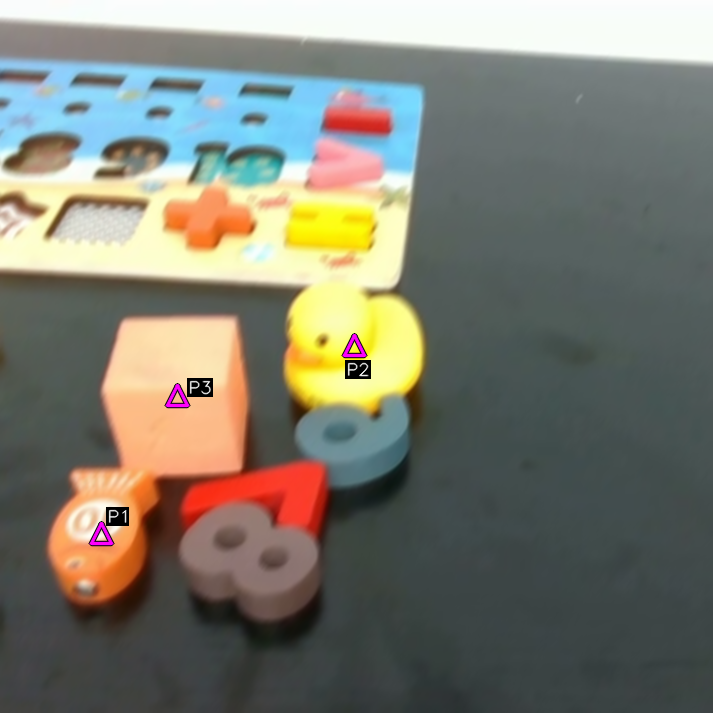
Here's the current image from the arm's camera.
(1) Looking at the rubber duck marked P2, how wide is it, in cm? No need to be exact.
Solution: about 5 cm
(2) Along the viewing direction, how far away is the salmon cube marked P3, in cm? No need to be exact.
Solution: about 29 cm
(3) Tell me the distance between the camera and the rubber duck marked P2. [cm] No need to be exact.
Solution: about 32 cm
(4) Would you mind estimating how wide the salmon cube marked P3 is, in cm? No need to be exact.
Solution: about 4 cm
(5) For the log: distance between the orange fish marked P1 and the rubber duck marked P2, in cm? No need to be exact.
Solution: about 10 cm
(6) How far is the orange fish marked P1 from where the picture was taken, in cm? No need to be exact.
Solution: about 27 cm
